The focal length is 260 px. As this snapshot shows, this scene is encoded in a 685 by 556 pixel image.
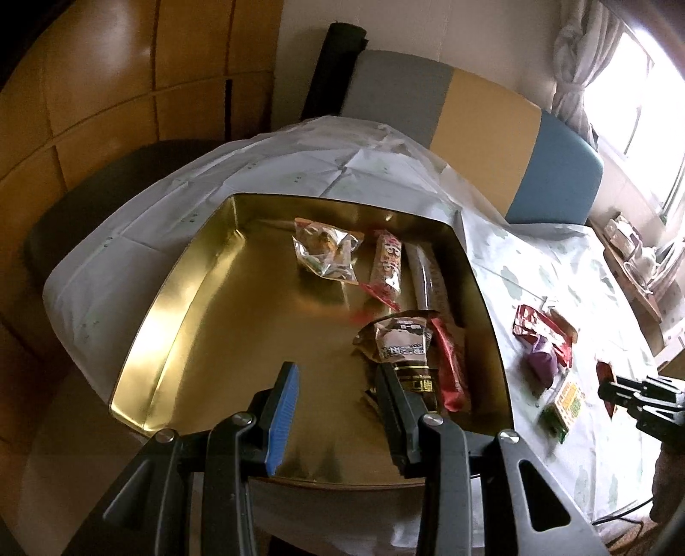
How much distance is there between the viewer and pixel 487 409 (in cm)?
17.5

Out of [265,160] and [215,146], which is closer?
[265,160]

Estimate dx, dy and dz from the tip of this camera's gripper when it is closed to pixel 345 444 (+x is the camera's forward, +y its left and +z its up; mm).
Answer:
(46, -7, -74)

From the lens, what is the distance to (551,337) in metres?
0.264

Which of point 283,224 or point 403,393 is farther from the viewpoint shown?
point 283,224

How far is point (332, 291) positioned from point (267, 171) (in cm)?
29.4

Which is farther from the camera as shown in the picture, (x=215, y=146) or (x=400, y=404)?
(x=215, y=146)

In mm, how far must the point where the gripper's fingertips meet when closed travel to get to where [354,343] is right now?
91

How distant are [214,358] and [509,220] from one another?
108.1 centimetres

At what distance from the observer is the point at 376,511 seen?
143 millimetres

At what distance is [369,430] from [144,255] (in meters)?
0.327

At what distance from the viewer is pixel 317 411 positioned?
0.190 metres

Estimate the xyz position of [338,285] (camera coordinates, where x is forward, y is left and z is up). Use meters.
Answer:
(0.276, -0.002, 0.014)

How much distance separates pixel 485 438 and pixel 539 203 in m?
1.096

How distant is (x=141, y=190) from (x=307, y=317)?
1.515ft

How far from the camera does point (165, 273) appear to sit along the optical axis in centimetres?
25.9

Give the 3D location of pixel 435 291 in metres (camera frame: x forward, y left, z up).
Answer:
(0.265, -0.105, 0.007)

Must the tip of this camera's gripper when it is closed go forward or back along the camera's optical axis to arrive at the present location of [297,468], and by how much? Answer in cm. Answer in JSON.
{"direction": "forward", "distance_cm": 2.9}

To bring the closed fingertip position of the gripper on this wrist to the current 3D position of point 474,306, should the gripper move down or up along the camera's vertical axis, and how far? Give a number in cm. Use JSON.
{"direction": "up", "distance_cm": 2.7}

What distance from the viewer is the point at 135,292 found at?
234mm

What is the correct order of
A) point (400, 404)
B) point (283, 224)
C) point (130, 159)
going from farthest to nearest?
1. point (130, 159)
2. point (283, 224)
3. point (400, 404)

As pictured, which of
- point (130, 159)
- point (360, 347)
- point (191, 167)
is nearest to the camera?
point (360, 347)

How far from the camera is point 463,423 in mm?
188

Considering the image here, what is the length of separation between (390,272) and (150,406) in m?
0.250

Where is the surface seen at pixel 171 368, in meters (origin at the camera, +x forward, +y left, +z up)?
(0.189, 0.142, -0.061)

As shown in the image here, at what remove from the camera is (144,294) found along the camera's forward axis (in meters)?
0.235

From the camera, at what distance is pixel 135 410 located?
139 mm
